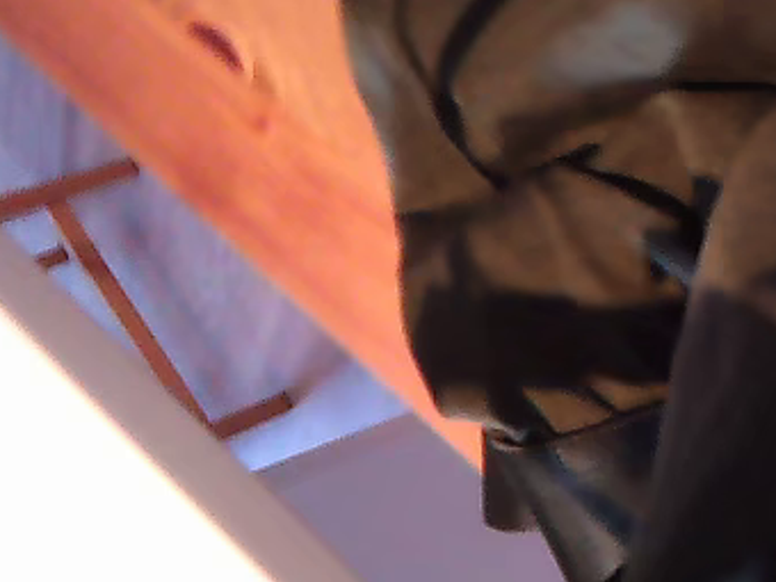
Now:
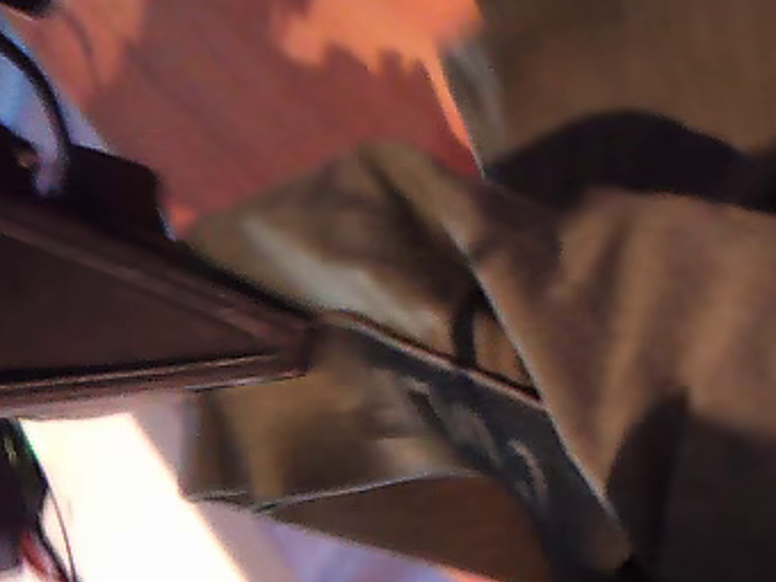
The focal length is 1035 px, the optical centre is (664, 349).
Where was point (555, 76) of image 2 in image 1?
out of view
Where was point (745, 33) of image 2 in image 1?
out of view
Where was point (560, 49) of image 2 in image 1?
out of view
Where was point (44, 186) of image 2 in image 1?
moved
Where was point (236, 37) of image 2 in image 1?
out of view
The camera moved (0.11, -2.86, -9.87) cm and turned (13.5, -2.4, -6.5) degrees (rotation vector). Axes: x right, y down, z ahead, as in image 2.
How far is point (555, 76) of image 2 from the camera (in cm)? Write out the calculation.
In image 1: out of view, so can't triangulate
Depth by eye ≈ 30.1 cm
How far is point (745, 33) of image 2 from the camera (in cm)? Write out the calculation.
In image 1: out of view, so can't triangulate
Depth by eye ≈ 26.6 cm
